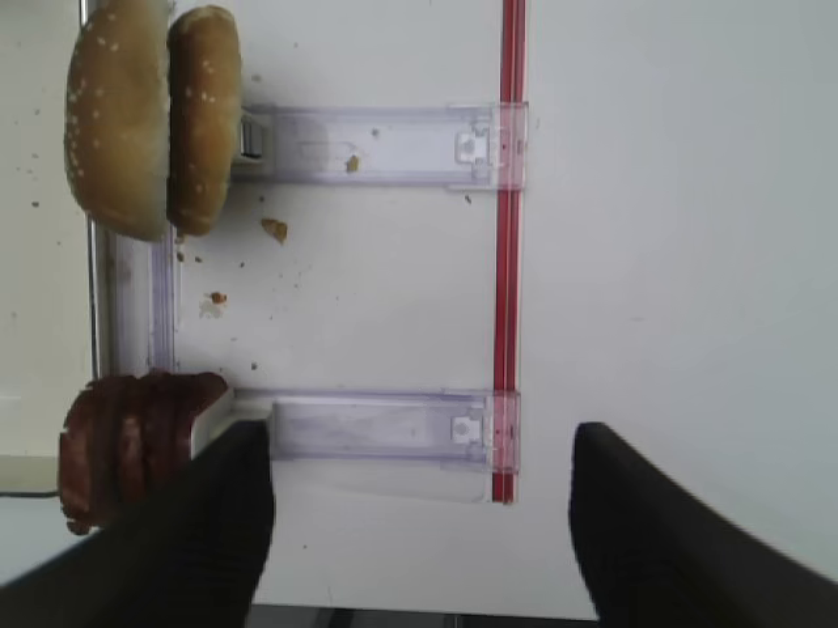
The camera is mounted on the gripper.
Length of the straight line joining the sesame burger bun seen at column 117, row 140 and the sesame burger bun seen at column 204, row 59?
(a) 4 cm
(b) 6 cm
a
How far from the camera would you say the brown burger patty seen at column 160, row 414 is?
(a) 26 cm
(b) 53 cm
a
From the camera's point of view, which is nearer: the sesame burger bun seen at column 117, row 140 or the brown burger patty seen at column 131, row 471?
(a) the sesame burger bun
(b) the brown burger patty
a
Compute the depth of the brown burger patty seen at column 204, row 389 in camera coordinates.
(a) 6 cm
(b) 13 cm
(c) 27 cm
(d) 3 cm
c
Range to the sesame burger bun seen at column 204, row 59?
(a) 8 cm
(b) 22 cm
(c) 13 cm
b
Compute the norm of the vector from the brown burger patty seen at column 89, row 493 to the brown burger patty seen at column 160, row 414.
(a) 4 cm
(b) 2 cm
a
